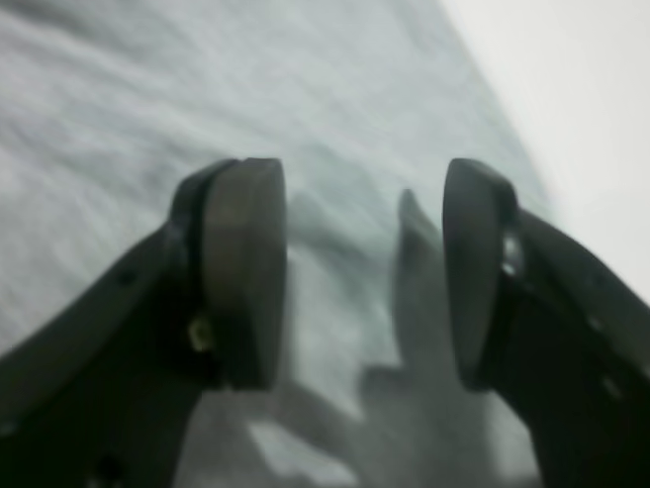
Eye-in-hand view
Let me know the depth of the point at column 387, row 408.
14 centimetres.
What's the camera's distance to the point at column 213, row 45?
14 centimetres.
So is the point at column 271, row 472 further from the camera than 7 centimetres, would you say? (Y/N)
Y.
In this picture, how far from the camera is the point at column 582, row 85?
15 centimetres.
